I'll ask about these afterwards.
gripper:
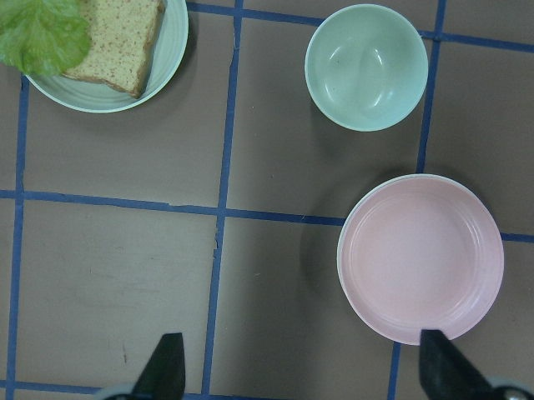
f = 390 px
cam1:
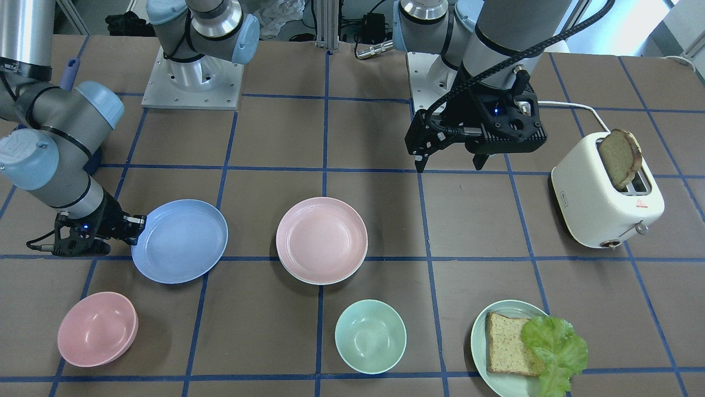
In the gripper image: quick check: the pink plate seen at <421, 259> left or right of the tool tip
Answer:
right
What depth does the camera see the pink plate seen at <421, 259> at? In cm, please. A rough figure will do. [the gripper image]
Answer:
49
